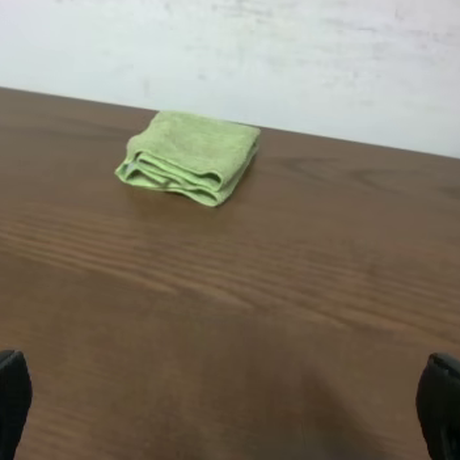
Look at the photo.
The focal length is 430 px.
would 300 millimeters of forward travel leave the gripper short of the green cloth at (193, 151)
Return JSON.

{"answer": true}

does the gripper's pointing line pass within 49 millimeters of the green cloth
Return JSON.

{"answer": false}

